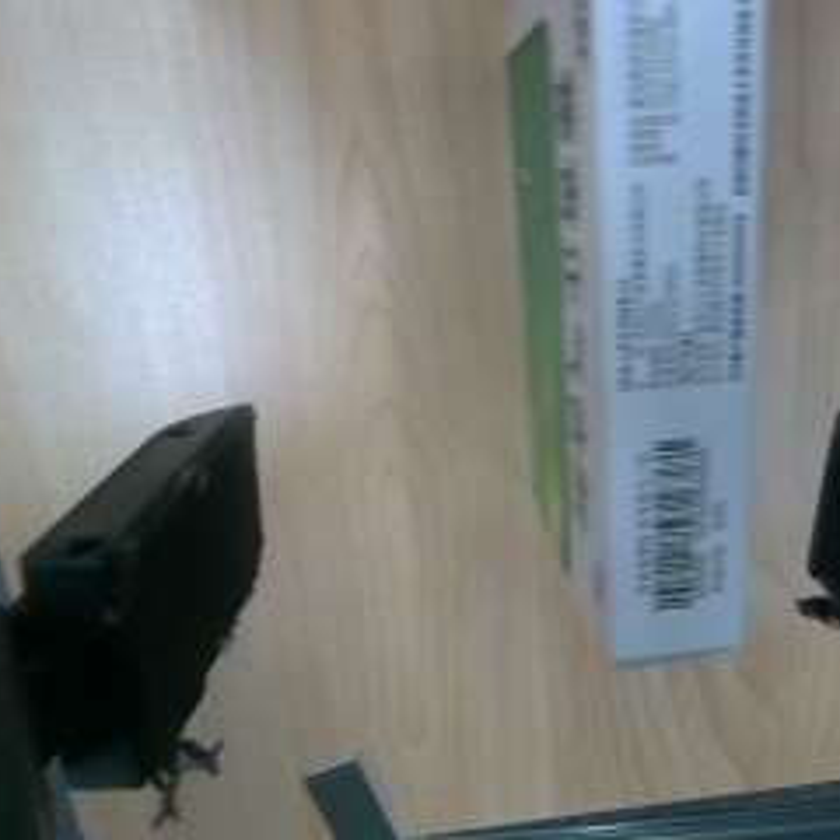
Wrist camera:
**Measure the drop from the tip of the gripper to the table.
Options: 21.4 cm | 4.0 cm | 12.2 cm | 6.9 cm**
12.2 cm

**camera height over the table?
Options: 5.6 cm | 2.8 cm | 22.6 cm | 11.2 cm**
22.6 cm

